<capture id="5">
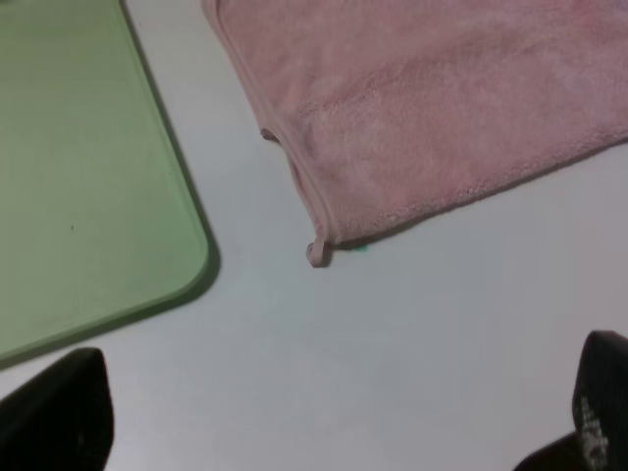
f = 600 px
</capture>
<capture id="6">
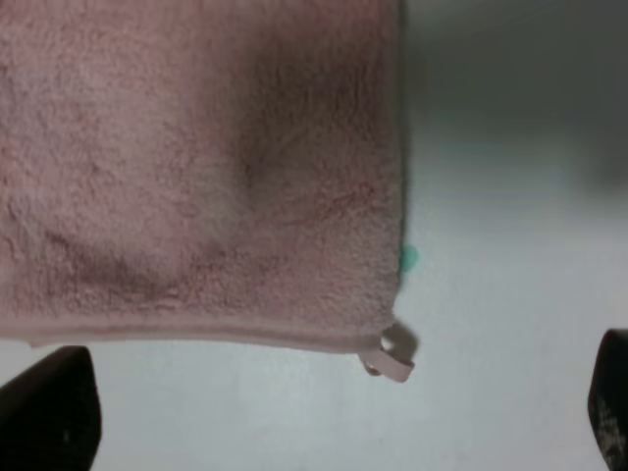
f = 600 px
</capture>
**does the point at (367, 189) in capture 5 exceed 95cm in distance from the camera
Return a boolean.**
False

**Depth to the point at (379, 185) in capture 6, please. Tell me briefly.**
It's roughly 17.4cm from the lens.

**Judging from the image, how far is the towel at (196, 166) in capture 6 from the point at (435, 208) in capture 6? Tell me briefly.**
The distance is about 7.5cm.

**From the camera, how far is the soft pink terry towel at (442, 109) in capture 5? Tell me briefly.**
It's roughly 46.9cm from the lens.

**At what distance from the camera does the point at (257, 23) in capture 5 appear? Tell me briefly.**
That's 54.3cm.

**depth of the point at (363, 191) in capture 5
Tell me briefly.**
Its depth is about 41.6cm.

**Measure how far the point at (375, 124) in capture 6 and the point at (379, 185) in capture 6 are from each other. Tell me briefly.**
About 1.8cm apart.

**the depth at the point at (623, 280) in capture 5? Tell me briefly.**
39.5cm, roughly.

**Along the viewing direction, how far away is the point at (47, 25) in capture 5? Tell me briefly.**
The point at (47, 25) in capture 5 sits about 55.4cm away.

